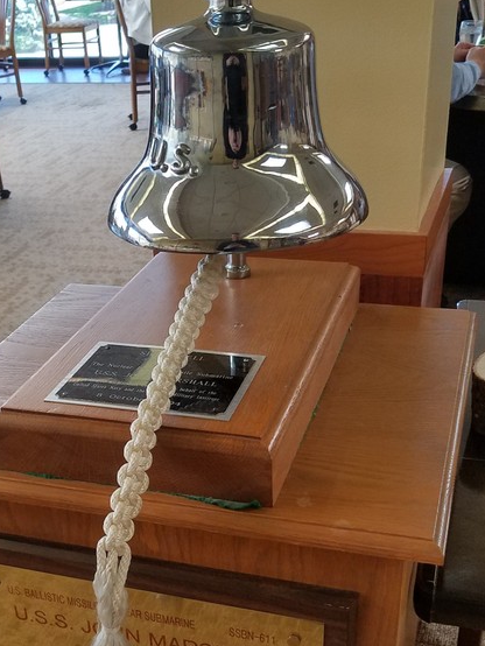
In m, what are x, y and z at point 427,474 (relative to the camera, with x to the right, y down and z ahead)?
(0.16, 0.13, 0.68)

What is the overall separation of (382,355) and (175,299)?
0.77 ft

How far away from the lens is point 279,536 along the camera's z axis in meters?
0.62

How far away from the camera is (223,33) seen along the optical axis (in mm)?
529

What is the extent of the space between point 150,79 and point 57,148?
4.12 metres

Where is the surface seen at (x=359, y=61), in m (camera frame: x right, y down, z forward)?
(0.16, -0.35, 1.06)

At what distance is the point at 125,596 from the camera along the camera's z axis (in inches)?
22.1

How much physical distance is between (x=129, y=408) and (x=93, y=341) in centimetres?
14

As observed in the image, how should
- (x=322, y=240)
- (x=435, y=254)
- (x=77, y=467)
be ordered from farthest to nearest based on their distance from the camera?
(x=435, y=254), (x=77, y=467), (x=322, y=240)

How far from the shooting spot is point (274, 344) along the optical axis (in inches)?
29.5

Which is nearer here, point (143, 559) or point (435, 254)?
point (143, 559)

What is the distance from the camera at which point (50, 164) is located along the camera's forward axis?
423 centimetres

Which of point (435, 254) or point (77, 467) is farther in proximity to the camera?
point (435, 254)

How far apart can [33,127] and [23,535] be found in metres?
4.62

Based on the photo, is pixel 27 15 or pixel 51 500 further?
pixel 27 15

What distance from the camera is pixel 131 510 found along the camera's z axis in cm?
57

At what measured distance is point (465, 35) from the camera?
2.68 meters

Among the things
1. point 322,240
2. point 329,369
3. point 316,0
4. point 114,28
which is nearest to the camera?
point 322,240

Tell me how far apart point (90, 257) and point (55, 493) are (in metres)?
2.42

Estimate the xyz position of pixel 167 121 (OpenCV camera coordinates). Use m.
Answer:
(-0.05, -0.14, 0.56)

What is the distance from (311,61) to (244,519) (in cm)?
35

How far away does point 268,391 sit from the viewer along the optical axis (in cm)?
67

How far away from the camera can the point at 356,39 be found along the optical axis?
41.4 inches
